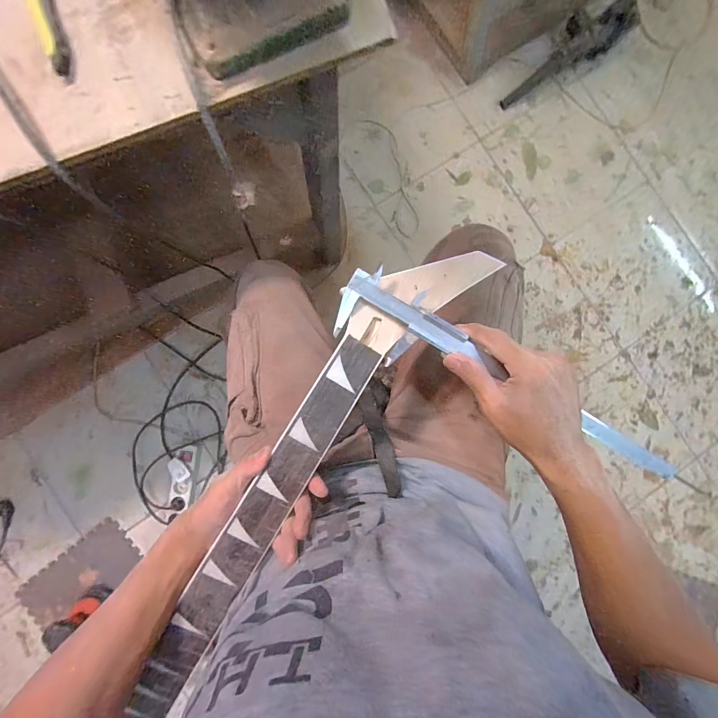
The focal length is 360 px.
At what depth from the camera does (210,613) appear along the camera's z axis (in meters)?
0.36

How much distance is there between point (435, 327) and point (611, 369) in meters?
1.01

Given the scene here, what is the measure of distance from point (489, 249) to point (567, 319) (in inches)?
30.24

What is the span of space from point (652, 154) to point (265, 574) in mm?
1572

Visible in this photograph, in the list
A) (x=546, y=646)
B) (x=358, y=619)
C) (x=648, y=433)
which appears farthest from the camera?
(x=648, y=433)

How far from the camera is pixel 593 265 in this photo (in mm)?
1101

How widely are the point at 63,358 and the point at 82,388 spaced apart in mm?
91

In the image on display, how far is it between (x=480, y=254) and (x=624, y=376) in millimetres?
985

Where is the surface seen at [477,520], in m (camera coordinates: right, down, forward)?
(0.125, 0.170, 0.369)

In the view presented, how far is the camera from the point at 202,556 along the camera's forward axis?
356 millimetres

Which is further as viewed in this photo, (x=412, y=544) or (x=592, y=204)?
(x=592, y=204)

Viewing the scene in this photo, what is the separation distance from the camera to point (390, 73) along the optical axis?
3.607 ft

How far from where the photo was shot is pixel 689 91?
1160mm

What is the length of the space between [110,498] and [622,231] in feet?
5.51

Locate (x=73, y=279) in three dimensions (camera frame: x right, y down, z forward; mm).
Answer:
(-717, -198, 917)

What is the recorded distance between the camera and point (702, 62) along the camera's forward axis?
1.17m

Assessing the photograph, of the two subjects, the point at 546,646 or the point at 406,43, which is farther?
the point at 406,43

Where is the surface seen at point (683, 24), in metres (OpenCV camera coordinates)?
(1.101, -1.129, 1.208)

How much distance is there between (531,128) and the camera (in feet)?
3.68

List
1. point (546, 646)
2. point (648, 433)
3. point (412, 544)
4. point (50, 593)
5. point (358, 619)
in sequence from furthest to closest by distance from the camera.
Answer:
point (648, 433), point (50, 593), point (412, 544), point (358, 619), point (546, 646)

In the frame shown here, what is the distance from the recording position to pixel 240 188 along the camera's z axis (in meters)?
0.45

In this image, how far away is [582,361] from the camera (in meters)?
1.06

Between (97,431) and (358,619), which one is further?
(97,431)
